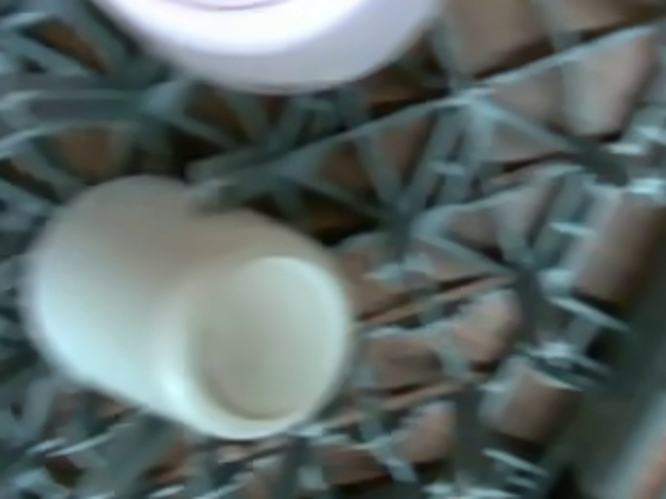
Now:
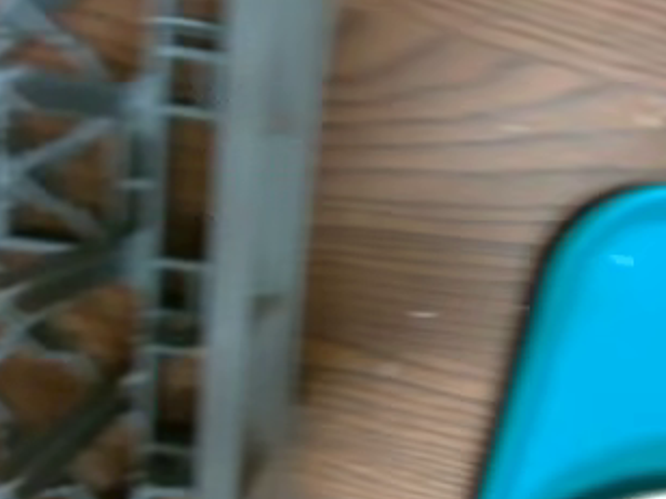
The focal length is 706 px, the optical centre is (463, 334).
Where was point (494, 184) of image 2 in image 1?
out of view
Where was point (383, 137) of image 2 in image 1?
out of view
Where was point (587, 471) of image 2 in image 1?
out of view
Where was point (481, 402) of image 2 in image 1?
out of view
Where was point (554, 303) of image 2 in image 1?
out of view
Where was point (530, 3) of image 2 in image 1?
out of view
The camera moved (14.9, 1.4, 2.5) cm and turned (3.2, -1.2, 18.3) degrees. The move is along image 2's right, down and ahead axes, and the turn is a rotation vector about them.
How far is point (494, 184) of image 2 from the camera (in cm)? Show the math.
Same point in image 1: out of view, so can't triangulate
Depth by eye ≈ 27.1 cm
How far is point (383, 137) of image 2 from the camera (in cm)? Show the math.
Same point in image 1: out of view, so can't triangulate
Depth by eye ≈ 26.2 cm
